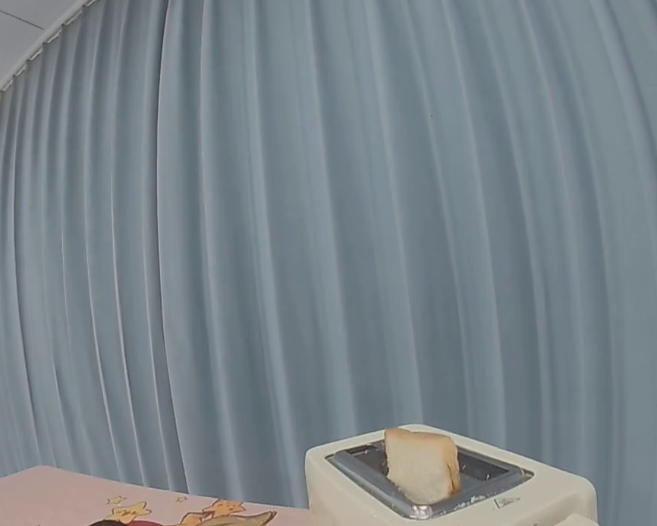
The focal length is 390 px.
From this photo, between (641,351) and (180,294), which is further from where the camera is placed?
(180,294)

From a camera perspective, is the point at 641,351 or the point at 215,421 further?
the point at 215,421

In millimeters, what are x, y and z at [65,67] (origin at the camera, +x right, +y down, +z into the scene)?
(-1361, -1079, 1819)

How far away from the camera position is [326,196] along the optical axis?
3.539 ft

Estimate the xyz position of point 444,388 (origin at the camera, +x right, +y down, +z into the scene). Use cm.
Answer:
(29.1, 30.8, 92.5)

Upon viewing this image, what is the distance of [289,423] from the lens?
1.066 m

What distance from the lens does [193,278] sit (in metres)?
1.286

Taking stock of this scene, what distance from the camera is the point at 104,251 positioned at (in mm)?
1478

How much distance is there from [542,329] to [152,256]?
123.1 cm

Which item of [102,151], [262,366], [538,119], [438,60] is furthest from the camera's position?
[102,151]

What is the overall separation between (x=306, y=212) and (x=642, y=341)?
935 millimetres

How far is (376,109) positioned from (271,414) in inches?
37.12

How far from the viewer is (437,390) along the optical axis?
3.027 feet

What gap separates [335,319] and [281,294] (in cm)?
18.3

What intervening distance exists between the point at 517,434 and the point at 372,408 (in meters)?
0.379

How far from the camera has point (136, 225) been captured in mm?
1391

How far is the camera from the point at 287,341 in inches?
42.99

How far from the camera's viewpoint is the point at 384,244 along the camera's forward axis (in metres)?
1.022

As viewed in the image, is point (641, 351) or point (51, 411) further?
point (51, 411)

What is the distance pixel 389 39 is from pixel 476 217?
0.583 metres

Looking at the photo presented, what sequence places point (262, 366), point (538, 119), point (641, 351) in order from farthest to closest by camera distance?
point (262, 366) → point (538, 119) → point (641, 351)

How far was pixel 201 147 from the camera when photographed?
1.283 metres

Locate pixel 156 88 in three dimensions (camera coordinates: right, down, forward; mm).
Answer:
(-650, -684, 1437)
